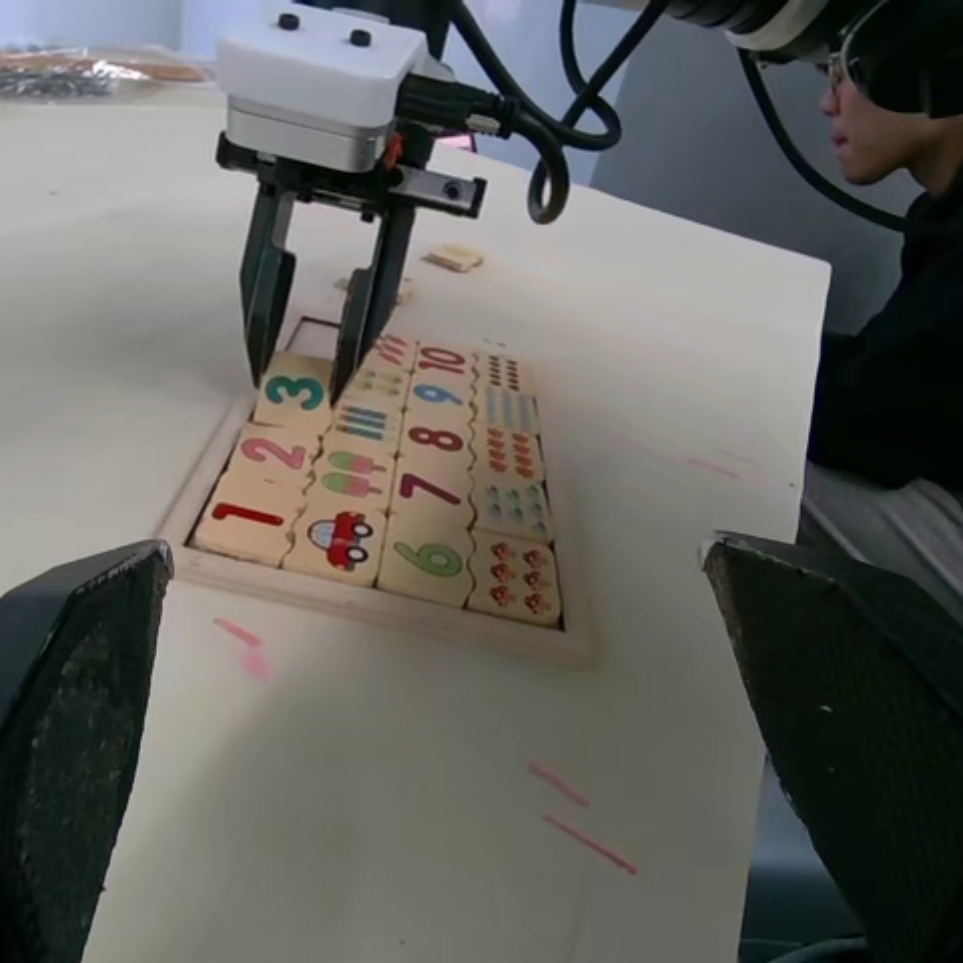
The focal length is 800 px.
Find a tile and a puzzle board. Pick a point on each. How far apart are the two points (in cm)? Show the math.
Tile: at (514, 572), depth ≈ 24.6 cm
Puzzle board: at (398, 506), depth ≈ 26.2 cm
Gap in the image plane ≈ 4.1 cm
Depth gap = 26.2 - 24.6 = 1.6 cm
Total distance = √(gap in the image plane² + depth gap²) = √(4.1² + 1.6²) = 4.4 cm
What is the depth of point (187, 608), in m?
0.210
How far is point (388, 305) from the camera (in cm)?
30.2
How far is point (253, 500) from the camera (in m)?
0.249
